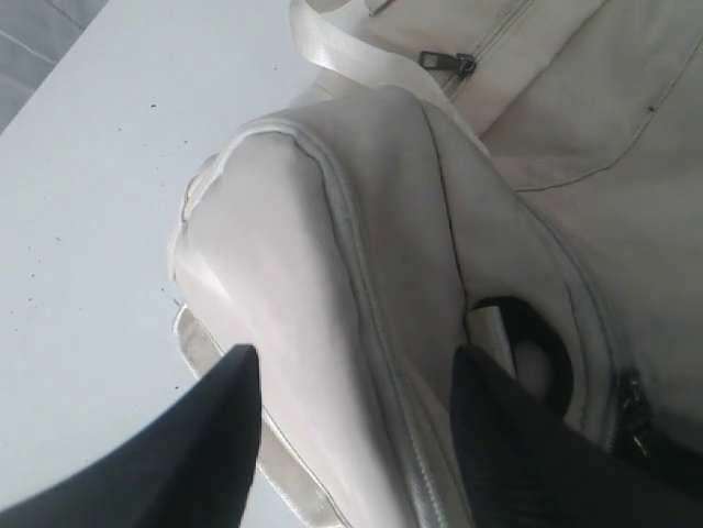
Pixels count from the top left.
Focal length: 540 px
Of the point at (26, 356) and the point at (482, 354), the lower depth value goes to the point at (482, 354).
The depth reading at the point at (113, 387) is 39.1 centimeters.
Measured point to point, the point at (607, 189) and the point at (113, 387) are 34.9 centimeters apart.
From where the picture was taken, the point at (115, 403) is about 38.7 centimeters away.
